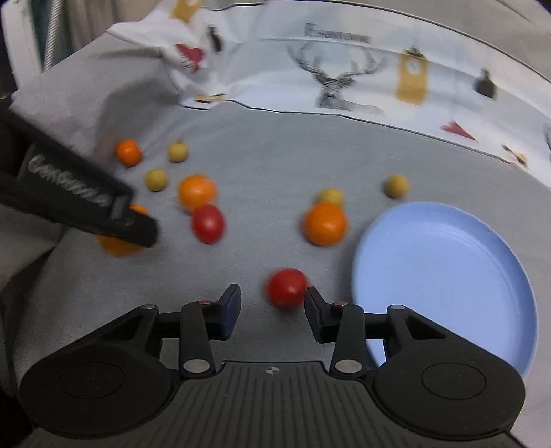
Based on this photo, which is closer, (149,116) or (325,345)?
(325,345)

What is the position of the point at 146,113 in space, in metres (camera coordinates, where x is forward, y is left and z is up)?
(0.345, 0.201, 0.188)

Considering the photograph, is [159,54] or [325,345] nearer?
[325,345]

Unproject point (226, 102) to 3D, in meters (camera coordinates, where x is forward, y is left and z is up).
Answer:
(0.405, 0.082, 0.224)

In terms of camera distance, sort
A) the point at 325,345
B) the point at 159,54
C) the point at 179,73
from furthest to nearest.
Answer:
the point at 179,73, the point at 159,54, the point at 325,345

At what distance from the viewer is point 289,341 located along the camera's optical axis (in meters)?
0.173

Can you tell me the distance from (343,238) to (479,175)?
27.3cm

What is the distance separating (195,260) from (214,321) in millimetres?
136

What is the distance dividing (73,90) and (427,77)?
0.589m

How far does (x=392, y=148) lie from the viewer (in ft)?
1.077

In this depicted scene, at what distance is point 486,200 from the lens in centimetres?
26.1

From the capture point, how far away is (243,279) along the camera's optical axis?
8.14 inches

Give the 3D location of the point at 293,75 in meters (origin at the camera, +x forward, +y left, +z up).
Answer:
(0.455, -0.042, 0.315)

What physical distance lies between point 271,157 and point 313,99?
209mm

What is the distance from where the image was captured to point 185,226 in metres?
0.243

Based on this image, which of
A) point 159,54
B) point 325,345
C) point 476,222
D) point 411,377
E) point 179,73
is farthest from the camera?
point 179,73

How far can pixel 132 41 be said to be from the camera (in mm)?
285

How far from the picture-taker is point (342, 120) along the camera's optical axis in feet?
1.231

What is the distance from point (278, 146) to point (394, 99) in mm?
288

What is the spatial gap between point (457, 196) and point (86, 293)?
0.432 m

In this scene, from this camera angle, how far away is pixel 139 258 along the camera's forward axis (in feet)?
0.717

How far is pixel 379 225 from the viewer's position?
21.1 cm

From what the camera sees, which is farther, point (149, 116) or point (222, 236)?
point (149, 116)
